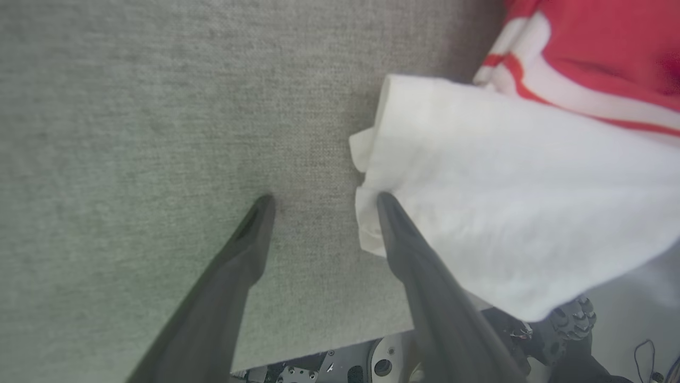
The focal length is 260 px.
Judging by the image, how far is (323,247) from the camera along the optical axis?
0.108 meters

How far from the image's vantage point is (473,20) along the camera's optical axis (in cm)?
10.0

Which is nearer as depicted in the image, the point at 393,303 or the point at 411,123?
the point at 411,123

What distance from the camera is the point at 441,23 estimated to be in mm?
97

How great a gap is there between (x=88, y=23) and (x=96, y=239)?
6.8 cm

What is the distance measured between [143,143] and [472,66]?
124mm

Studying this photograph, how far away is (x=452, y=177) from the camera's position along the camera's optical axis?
94 mm

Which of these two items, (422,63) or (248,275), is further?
(422,63)

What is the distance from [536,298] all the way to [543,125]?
0.277 feet

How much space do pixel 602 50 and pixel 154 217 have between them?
0.519ft

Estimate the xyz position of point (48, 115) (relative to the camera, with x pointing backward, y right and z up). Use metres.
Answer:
(-0.073, -0.087, 0.020)

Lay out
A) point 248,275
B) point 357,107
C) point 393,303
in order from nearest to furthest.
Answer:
point 248,275, point 357,107, point 393,303

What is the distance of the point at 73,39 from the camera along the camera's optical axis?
71 mm

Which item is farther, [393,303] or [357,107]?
[393,303]

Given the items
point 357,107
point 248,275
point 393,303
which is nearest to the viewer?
point 248,275

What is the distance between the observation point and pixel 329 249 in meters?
0.109

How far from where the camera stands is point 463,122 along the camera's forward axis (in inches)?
3.11

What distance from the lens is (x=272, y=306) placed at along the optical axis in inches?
4.33

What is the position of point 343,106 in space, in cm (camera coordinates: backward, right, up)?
(-9.5, 0.2, 2.8)

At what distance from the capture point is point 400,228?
0.083 m

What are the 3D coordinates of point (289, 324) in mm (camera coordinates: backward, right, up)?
(-115, -22, -63)

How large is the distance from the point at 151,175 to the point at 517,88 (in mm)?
128

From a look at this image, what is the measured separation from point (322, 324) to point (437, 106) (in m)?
0.105
